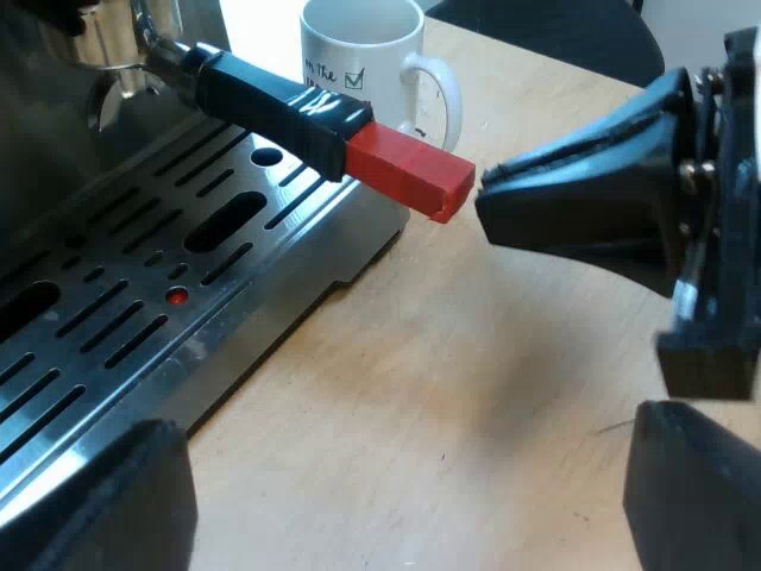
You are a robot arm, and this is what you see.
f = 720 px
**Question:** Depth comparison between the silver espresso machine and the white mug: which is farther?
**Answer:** white mug

